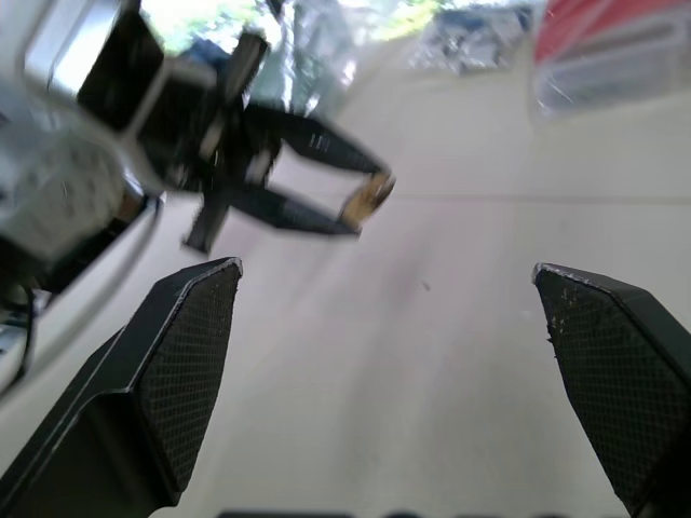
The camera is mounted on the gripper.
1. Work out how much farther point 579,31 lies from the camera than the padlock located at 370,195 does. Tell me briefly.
146 millimeters behind.
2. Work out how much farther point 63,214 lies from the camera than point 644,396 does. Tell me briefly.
134 millimeters behind.
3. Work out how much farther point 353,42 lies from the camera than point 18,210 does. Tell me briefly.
353 millimeters behind.
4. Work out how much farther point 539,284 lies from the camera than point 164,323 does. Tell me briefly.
34 millimeters behind.
